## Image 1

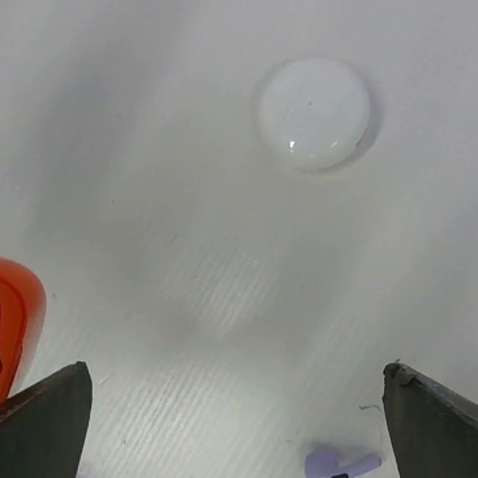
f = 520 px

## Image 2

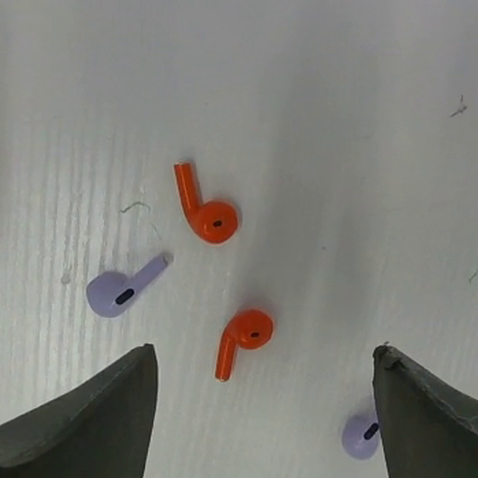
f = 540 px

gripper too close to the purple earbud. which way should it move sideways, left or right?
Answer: Left
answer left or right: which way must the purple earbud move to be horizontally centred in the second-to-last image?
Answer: Left
